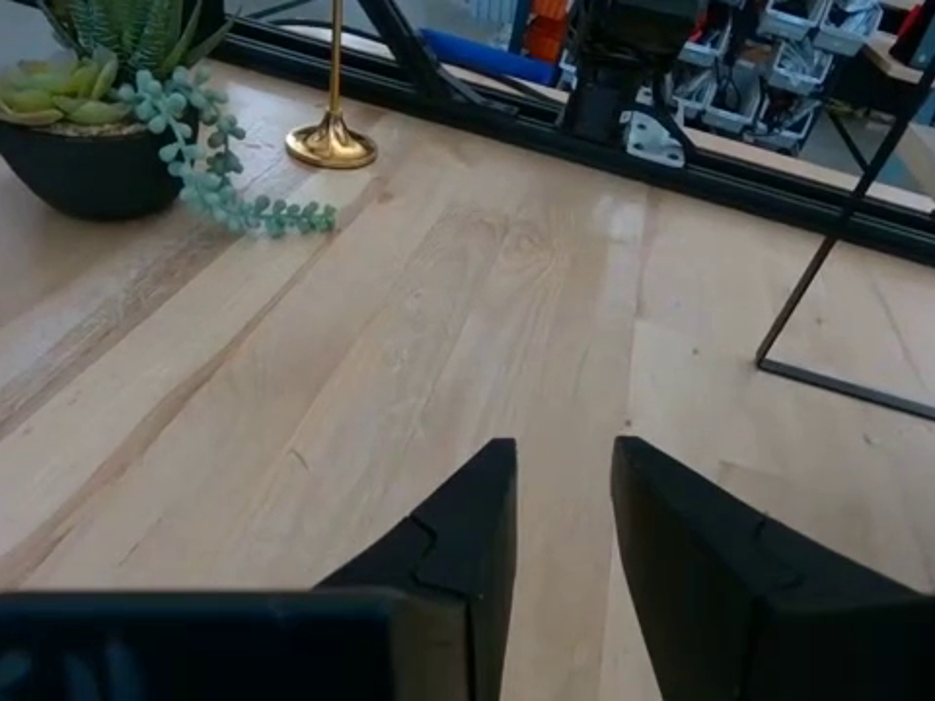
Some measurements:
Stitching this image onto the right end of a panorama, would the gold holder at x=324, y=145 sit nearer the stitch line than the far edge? yes
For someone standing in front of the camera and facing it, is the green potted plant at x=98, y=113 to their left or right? right
